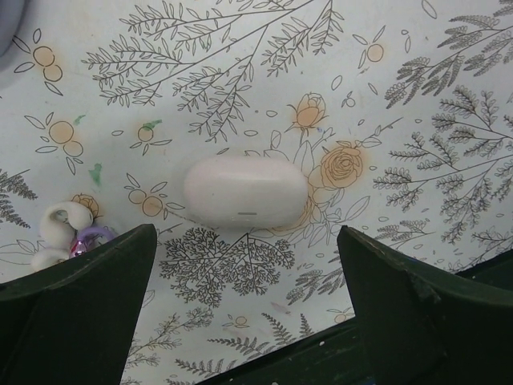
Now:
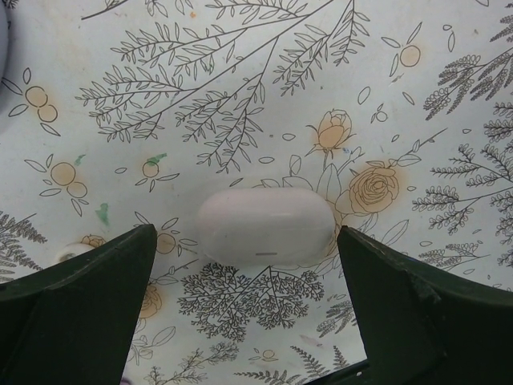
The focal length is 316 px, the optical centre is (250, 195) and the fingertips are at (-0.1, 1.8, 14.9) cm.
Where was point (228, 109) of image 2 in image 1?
[221, 84]
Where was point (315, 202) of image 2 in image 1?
[292, 173]
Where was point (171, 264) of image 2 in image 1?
[156, 227]
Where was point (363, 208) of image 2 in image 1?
[332, 183]
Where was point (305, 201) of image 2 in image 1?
[284, 172]
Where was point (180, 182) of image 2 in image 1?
[172, 148]
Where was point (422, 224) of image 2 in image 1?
[380, 201]
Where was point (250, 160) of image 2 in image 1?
[236, 132]
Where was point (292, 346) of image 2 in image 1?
[263, 313]
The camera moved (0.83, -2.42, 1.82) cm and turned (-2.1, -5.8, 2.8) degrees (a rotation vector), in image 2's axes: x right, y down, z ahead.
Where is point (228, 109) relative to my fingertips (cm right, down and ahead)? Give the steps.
Same point in image 1: (221, 84)
Lens distortion: small
With the camera's turn undone = (221, 84) rotated by (2.1, 5.8, -2.8) degrees = (247, 72)
Shift in y = 72 - 109 = -37 px
Pixels from centre = 72 - 195 = -123 px
Depth = (focal length · move down - pixels from centre · move ahead) / shift = (316 · (-2.42) - (-123) · 1.82) / (-37) = (-764.72 - (-223.86)) / (-37) = -540.86 / (-37) = 14.6 cm
Right of the camera = (x - centre x) · depth / focal length = (228 - 250) · 14.6 / 316 = -1.0 cm
Down from the camera = (y - centre y) · depth / focal length = (109 - 195) · 14.6 / 316 = -4.0 cm
Offset = (right, down, depth) - fingertips = (-1.0, -4.0, 14.6) - (-0.1, 1.8, 14.9) = (-0.9, -5.8, -0.3) cm
If I closed now, would that point be between the fingertips? no
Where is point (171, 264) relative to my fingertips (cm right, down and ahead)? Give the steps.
Same point in image 1: (156, 227)
Lens distortion: small
With the camera's turn undone = (156, 227) rotated by (2.1, 5.8, -2.8) degrees = (191, 218)
Shift in y = 218 - 264 = -46 px
Pixels from centre = 218 - 195 = 23 px
Depth = (focal length · move down - pixels from centre · move ahead) / shift = (316 · (-2.42) - 23 · 1.82) / (-46) = (-764.72 - 41.86) / (-46) = -806.58 / (-46) = 17.5 cm
Right of the camera = (x - centre x) · depth / focal length = (171 - 250) · 17.5 / 316 = -4.4 cm
Down from the camera = (y - centre y) · depth / focal length = (264 - 195) · 17.5 / 316 = 3.8 cm
Offset = (right, down, depth) - fingertips = (-4.4, 3.8, 17.5) - (-0.1, 1.8, 14.9) = (-4.3, 2.0, 2.6) cm
If I closed now, would that point be between the fingertips? no
